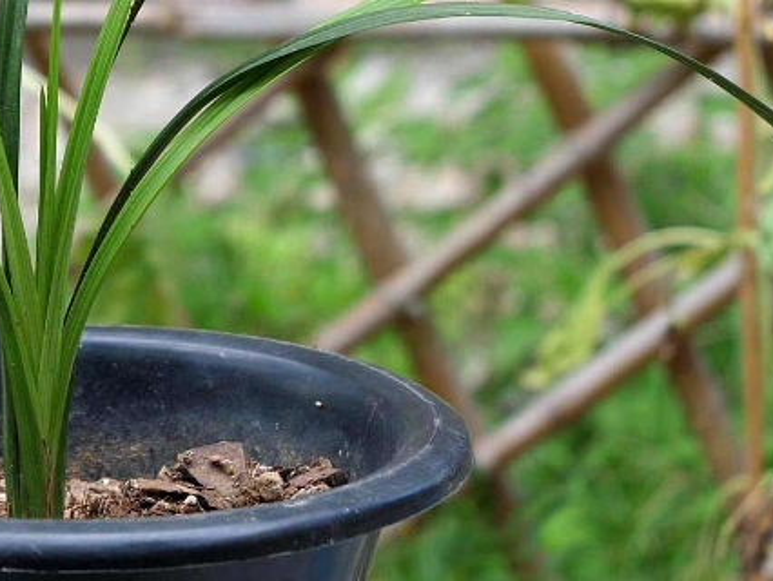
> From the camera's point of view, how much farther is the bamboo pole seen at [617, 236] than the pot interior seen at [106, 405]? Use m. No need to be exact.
0.74 m.
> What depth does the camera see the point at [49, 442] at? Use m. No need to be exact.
0.79 m.
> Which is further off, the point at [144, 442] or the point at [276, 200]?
The point at [276, 200].
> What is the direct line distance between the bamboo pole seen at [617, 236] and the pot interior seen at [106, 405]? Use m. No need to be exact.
0.80 m.
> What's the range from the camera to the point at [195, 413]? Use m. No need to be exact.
0.86 m.
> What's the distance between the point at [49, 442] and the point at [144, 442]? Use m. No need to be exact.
0.07 m.
